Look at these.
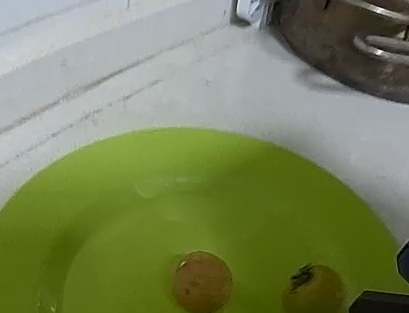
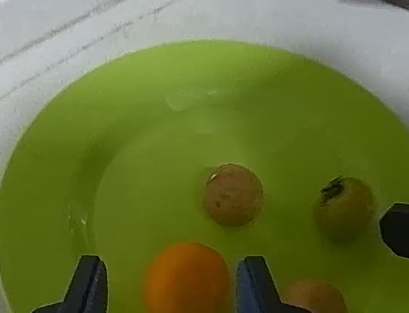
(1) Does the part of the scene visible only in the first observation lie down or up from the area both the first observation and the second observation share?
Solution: up
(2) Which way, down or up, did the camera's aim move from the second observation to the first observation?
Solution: up
